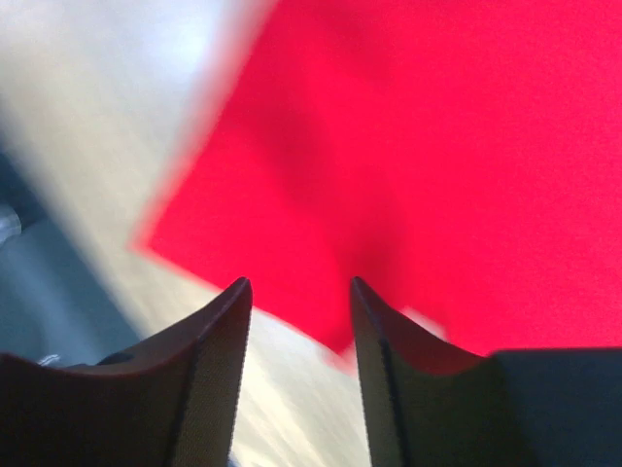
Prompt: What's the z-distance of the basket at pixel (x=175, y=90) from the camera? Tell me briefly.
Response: This photo doesn't show any basket.

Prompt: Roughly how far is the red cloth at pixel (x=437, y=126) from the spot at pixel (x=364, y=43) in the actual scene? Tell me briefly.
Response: Close to 54 mm.

